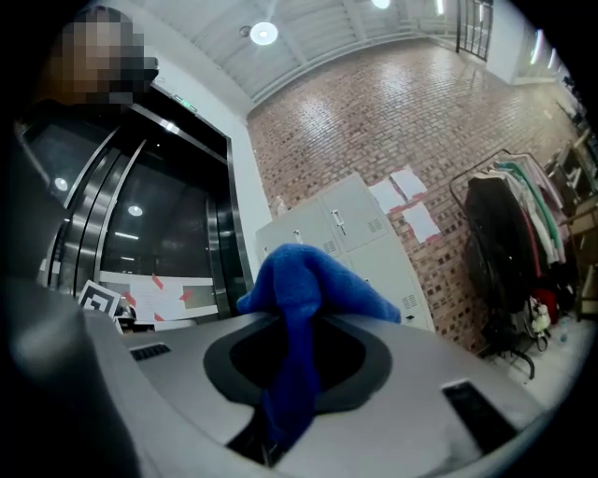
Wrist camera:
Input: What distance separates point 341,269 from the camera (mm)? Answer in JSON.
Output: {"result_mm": 94}
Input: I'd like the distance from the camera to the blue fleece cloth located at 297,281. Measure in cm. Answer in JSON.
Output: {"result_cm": 8.7}
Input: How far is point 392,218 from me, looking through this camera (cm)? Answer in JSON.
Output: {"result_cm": 104.3}
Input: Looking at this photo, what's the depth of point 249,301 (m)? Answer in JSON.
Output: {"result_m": 0.105}
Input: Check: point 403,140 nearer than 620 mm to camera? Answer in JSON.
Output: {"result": false}
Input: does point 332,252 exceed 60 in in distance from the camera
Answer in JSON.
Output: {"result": false}
